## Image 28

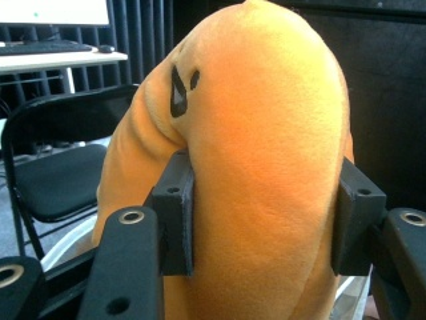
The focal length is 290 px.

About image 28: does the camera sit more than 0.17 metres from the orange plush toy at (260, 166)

nope

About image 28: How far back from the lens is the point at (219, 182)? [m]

0.081 metres

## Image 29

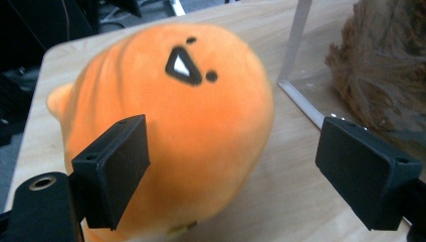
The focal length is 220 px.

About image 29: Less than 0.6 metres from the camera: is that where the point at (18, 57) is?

nope

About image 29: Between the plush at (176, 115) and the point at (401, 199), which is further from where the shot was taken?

the plush at (176, 115)

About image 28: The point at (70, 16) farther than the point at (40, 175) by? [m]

0.648 metres

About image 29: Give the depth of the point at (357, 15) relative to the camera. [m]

0.157 metres

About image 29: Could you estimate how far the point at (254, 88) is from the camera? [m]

0.111 metres

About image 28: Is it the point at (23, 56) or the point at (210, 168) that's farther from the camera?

the point at (23, 56)

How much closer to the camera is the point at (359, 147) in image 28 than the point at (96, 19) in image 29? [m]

0.190 metres

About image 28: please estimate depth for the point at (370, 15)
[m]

1.056 metres

